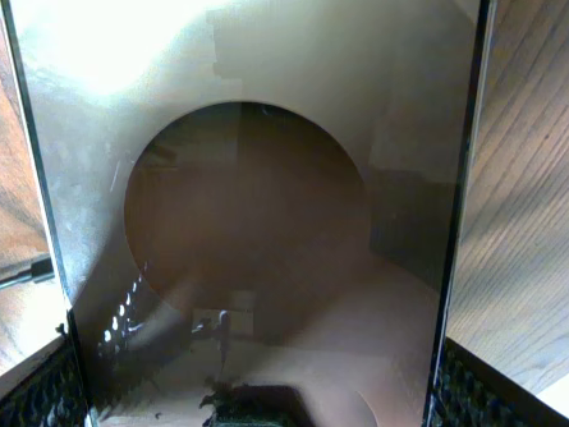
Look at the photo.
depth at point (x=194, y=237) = 80 millimeters.
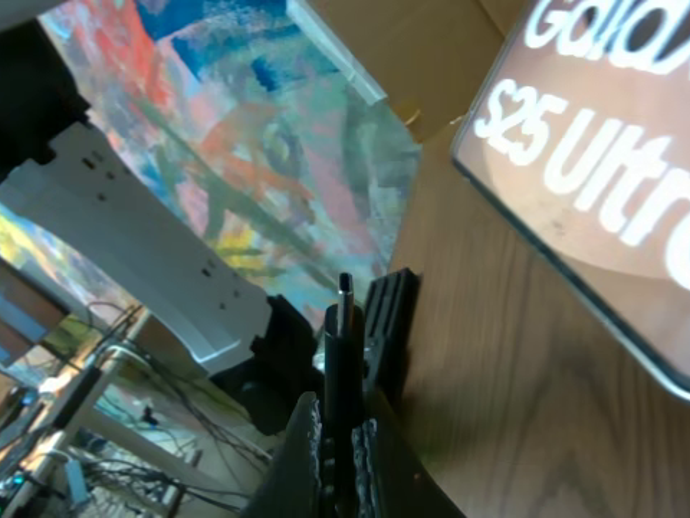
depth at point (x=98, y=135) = 299 millimeters.
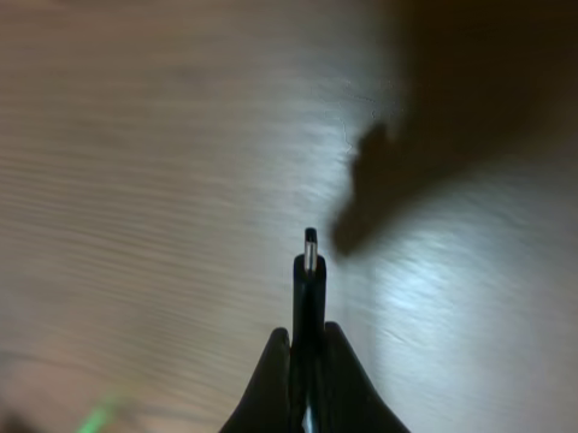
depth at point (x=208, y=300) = 140 millimeters.
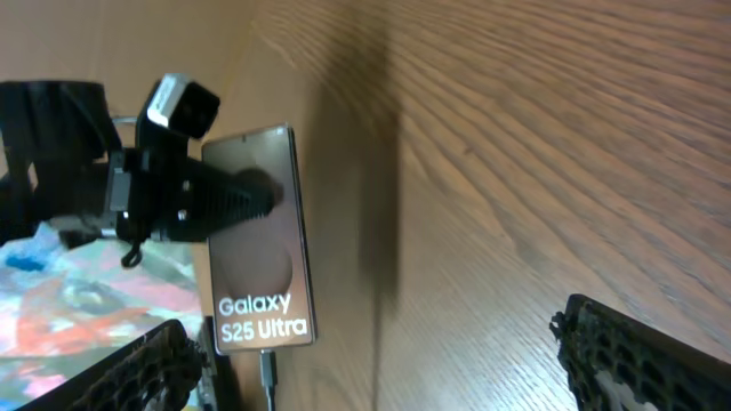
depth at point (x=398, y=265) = 282 millimeters.
